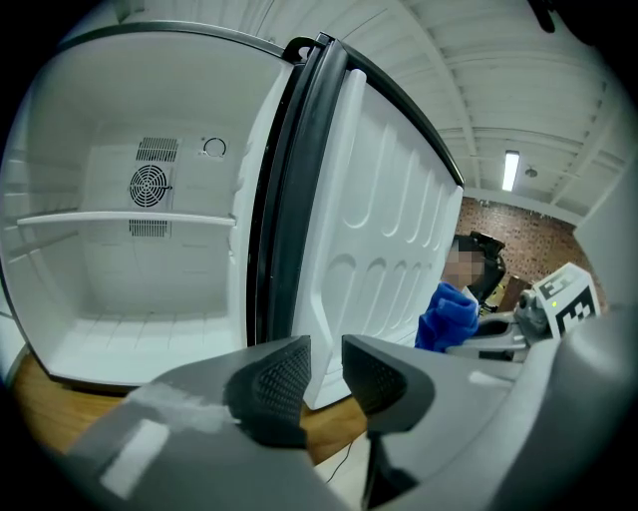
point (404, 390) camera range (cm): 4.7
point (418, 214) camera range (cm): 21.5
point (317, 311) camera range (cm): 12.6
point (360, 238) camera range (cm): 16.6
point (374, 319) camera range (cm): 24.2
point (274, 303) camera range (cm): 13.0
